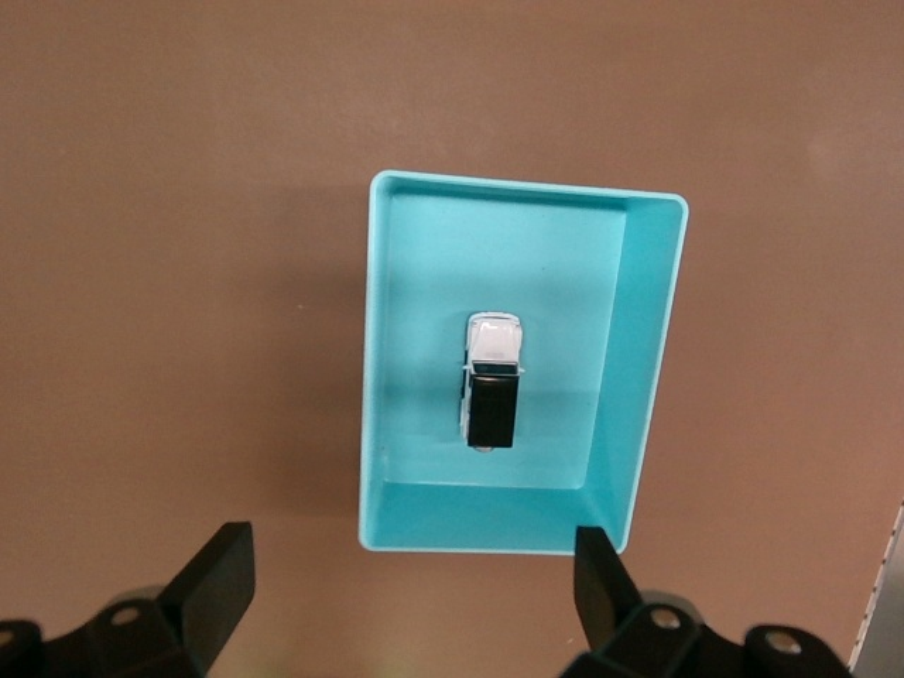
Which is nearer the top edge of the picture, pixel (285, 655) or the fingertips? The fingertips are nearer the top of the picture than pixel (285, 655).
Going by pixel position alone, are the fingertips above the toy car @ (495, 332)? No.
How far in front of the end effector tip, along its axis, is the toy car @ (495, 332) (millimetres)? Around 337 mm to go.
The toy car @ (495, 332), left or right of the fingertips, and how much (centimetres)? That's 5.0 cm to the right.
